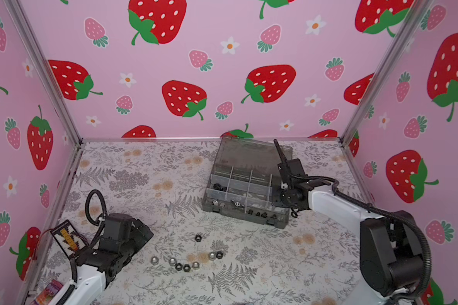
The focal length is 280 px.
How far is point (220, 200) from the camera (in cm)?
102.8
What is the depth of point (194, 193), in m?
1.065
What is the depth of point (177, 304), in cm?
81.8
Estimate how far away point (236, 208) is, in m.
1.014
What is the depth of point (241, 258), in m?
0.902
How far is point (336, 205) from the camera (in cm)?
59.6
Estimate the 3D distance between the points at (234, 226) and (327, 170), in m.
0.467
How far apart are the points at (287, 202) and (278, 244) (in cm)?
20.1
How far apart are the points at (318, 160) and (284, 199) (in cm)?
43.3
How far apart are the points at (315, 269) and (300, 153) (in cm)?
49.2
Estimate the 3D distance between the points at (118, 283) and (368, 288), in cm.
65.9
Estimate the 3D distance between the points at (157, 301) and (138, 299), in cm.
5.6
